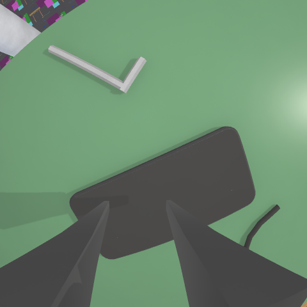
range to the hex key at (100, 72): 0.14 m
the phone at (178, 177) camera range: 0.15 m
the spot at pixel (195, 187) camera range: 0.16 m
the spot at pixel (304, 180) camera depth: 0.17 m
the spot at pixel (173, 262) depth value: 0.18 m
the hex key at (100, 72) distance from the phone at (178, 177): 0.10 m
